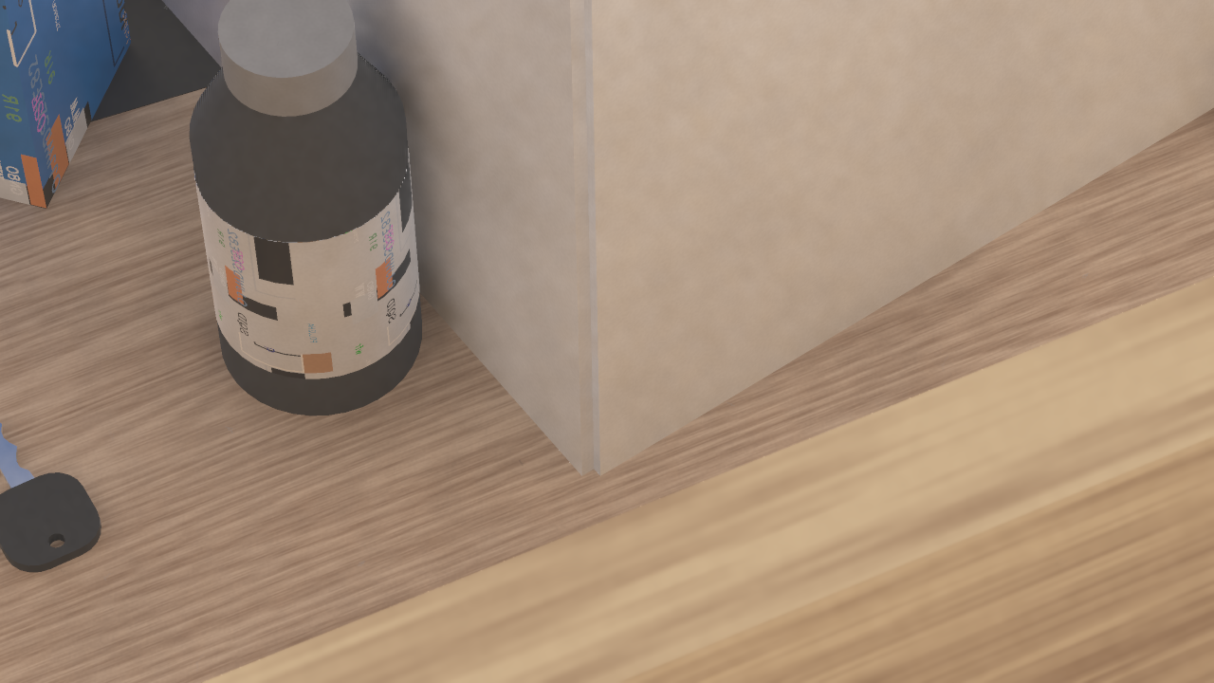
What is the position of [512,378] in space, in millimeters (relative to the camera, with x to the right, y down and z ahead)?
(-23, 9, 906)

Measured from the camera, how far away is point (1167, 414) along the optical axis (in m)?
0.437

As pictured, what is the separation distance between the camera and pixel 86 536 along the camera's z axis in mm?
886

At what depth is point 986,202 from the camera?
3.036ft

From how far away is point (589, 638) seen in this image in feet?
1.377

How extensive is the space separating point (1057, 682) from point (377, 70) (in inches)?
16.86

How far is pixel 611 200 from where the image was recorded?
2.691ft

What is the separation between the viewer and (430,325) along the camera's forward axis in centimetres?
92.6

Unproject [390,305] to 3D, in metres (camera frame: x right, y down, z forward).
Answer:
(-0.051, -0.008, 0.890)

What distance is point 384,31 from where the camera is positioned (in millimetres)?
863

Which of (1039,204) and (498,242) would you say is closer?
(498,242)

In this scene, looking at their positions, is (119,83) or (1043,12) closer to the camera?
(1043,12)

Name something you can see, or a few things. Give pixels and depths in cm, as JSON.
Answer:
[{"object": "bottle", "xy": [306, 210], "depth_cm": 84.8}]

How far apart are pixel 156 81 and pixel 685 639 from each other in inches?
22.71

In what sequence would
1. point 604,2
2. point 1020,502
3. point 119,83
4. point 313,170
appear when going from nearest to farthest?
point 1020,502 < point 604,2 < point 313,170 < point 119,83

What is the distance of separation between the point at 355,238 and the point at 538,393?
6.4 cm

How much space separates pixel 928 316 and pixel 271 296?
16.4cm

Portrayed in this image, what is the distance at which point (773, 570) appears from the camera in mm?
425
